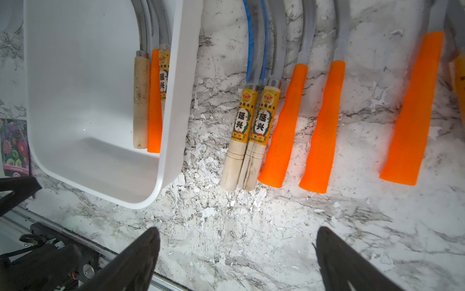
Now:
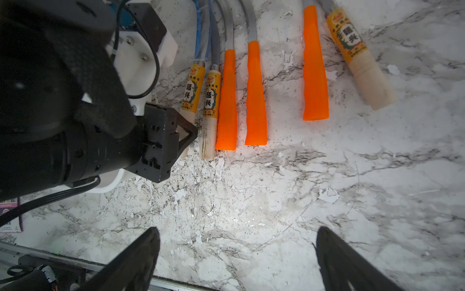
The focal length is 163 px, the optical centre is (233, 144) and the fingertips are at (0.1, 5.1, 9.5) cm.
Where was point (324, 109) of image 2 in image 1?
[413, 174]
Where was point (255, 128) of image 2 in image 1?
[317, 174]
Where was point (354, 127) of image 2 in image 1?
[439, 201]
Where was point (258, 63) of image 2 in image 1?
[339, 93]
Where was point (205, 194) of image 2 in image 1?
[237, 220]
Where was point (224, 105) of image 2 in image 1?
[280, 133]
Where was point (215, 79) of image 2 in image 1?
[274, 99]
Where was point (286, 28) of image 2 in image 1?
[388, 53]
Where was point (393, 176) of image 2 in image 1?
out of view
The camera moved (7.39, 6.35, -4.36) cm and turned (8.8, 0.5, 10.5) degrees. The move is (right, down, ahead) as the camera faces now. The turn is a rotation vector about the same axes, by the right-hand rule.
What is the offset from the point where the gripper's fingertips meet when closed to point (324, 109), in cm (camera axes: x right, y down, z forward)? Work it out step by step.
Same point in image 1: (413, 174)
Lens distortion: small
Corrected for the turn = (413, 174) rotated by (-8.8, -0.5, -10.5) degrees = (419, 166)
Disparity in x = 419 - 324 = 95 px
Pixels from centre = 419 - 233 = 186 px
Depth = (focal length * move right - pixels from centre * move ahead) / disparity = (163 * 7.39 - 186 * (-4.36)) / 95 = (1204.57 - (-810.96)) / 95 = 2015.53 / 95 = 21.2 cm
Right of the camera ~ 11.8 cm
Down from the camera ~ -4.3 cm
From the fingertips = (right, down, depth) - fingertips = (11.8, -4.3, 21.2) - (0.1, 5.1, 9.5) = (11.7, -9.4, 11.7) cm
Between the fingers? no
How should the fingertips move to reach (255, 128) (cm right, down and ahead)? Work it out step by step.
Same point in image 1: (317, 174)
Lens distortion: small
Corrected for the turn = (317, 174) rotated by (-8.8, -0.5, -10.5) degrees = (324, 184)
Disparity in x = 324 - 255 = 69 px
Pixels from centre = 324 - 233 = 91 px
Depth = (focal length * move right - pixels from centre * move ahead) / disparity = (163 * 7.39 - 91 * (-4.36)) / 69 = (1204.57 - (-396.76)) / 69 = 1601.33 / 69 = 23.2 cm
Right of the camera ~ 3.2 cm
Down from the camera ~ -2.1 cm
From the fingertips = (right, down, depth) - fingertips = (3.2, -2.1, 23.2) - (0.1, 5.1, 9.5) = (3.1, -7.2, 13.7) cm
Between the fingers? no
